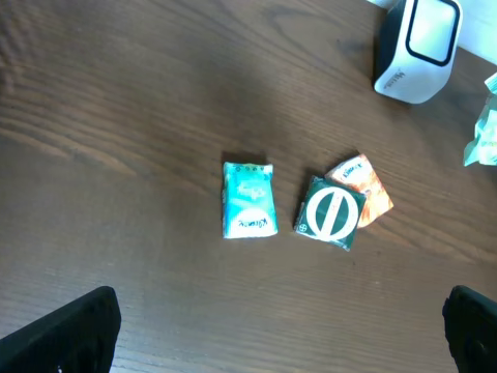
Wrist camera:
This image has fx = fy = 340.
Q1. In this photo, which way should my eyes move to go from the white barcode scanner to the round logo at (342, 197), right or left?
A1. left

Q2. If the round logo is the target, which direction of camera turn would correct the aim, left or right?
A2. right

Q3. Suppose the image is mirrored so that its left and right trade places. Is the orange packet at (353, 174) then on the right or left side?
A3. left

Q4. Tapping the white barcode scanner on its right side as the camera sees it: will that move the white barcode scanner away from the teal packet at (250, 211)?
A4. no

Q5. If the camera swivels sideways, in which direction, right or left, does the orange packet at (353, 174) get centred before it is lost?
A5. right

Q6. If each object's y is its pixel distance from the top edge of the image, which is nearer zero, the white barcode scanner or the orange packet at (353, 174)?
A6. the white barcode scanner

